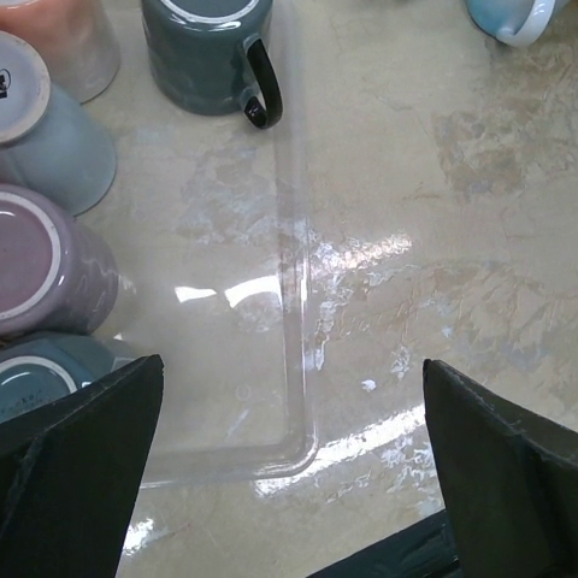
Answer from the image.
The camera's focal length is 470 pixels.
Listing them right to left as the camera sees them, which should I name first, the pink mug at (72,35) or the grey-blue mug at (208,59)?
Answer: The grey-blue mug.
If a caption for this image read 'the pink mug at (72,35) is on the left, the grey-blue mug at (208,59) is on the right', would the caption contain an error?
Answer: No.
